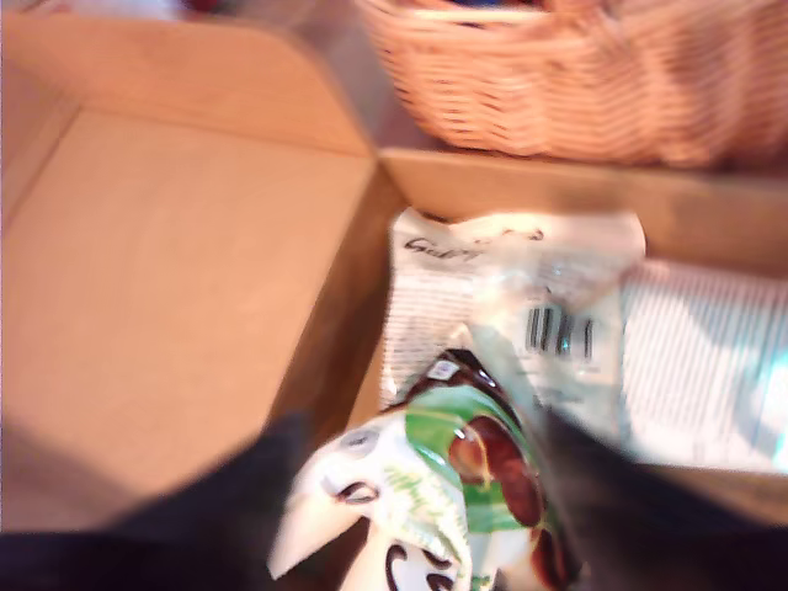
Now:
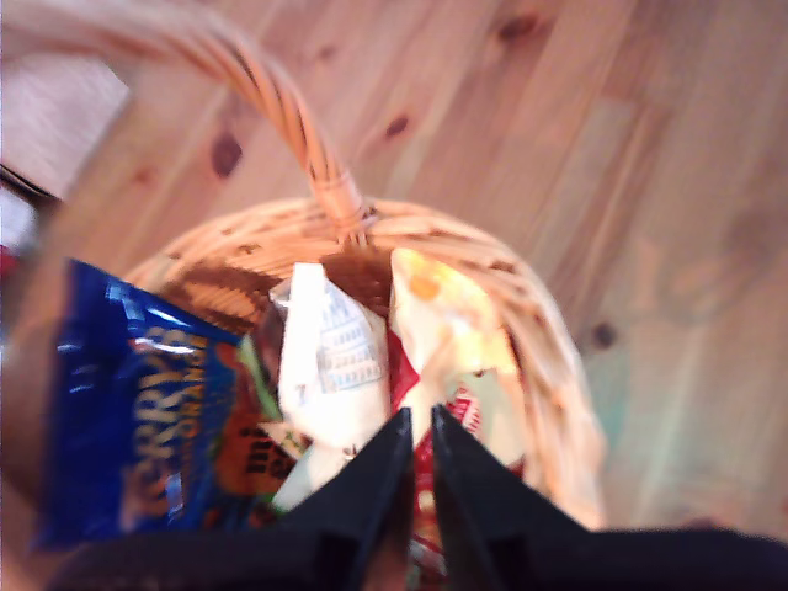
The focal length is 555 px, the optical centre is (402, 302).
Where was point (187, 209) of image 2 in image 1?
out of view
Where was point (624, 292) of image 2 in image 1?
out of view
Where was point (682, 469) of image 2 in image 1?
out of view
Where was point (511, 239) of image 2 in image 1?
out of view
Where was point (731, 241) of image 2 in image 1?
out of view
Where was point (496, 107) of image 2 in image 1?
out of view
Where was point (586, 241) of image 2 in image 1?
out of view
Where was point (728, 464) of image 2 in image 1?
out of view
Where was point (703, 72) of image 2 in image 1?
out of view
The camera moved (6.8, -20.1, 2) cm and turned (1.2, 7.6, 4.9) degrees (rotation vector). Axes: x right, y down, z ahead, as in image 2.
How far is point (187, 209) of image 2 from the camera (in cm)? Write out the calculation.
Same point in image 1: out of view, so can't triangulate
Estimated depth ≈ 40.7 cm
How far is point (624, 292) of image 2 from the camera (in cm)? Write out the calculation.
Same point in image 1: out of view, so can't triangulate
Estimated depth ≈ 30.2 cm
